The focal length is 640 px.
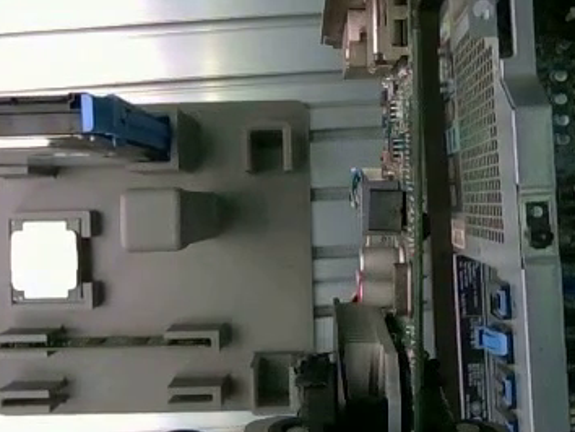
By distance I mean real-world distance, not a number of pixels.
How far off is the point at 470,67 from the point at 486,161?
5.6 centimetres

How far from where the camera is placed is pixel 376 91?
0.43 meters

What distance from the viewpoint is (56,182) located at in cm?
44.2

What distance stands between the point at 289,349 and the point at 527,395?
195 mm

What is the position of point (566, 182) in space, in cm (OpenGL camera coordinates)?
(18.1, 2.2, -40.2)

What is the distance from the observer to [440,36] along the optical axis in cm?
40.4

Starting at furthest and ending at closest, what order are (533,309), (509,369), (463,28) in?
(463,28) → (509,369) → (533,309)

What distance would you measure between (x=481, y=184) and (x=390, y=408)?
0.22 metres

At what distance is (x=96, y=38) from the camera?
44.6 centimetres

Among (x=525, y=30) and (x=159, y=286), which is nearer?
(x=525, y=30)

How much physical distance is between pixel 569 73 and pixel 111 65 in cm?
30.8

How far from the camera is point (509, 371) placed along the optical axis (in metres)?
0.29

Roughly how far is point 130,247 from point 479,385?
249 mm

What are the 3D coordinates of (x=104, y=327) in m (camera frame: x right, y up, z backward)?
(-0.122, -0.075, -0.442)

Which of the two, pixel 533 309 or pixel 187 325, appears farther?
pixel 187 325

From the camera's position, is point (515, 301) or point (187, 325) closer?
point (515, 301)

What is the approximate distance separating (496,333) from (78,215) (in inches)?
10.87

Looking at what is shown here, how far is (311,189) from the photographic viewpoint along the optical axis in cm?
43.6

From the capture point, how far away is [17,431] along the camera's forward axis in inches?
18.10

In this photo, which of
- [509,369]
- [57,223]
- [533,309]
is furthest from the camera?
[57,223]

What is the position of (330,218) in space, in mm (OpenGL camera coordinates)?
(30, -2, -435)

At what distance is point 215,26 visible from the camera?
43.8 cm

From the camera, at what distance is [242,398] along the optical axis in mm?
436
